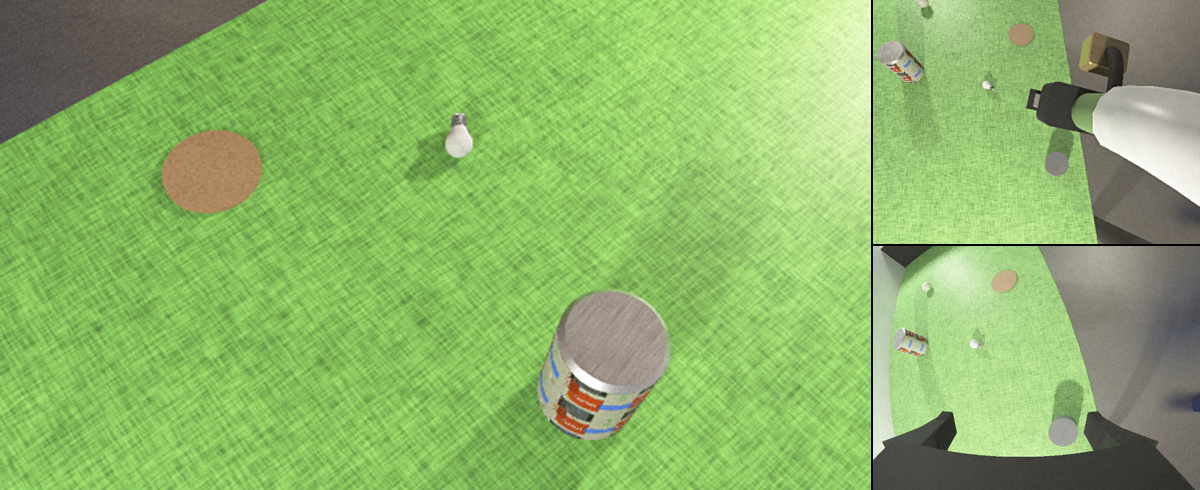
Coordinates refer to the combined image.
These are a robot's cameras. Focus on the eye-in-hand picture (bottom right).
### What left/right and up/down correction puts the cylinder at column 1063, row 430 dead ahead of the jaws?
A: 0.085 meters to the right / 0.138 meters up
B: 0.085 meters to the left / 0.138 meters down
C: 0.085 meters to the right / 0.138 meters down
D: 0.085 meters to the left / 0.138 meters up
C

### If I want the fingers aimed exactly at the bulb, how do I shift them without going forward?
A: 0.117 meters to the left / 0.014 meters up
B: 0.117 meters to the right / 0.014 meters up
A

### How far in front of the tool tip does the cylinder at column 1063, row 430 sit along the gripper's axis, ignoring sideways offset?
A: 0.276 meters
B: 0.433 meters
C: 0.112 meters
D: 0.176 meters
D

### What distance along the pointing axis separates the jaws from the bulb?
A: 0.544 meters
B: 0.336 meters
B

